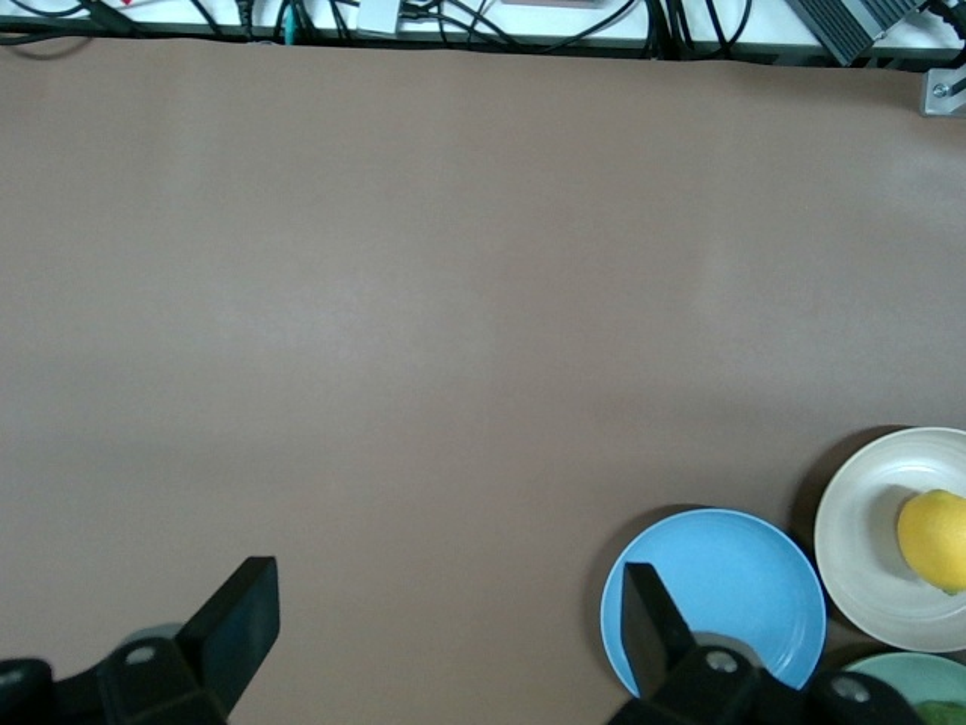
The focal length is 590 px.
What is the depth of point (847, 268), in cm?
53.4
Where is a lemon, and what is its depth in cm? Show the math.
Pixel: (936, 539)
Endpoints: (931, 491), (931, 583)
Apparent size = 583 − 491 = 92 px
True size ≈ 7.6 cm
Depth = focal length × true size / apparent size = 590 × 7.6 / 92 = 48.7 cm
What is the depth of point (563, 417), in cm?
54.8
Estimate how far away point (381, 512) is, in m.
0.558
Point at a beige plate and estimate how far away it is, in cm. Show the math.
Pixel: (861, 530)
Endpoints: (889, 434), (889, 644)
Apparent size = 644 − 434 = 210 px
True size ≈ 18.7 cm
Depth = focal length × true size / apparent size = 590 × 18.7 / 210 = 52.5 cm
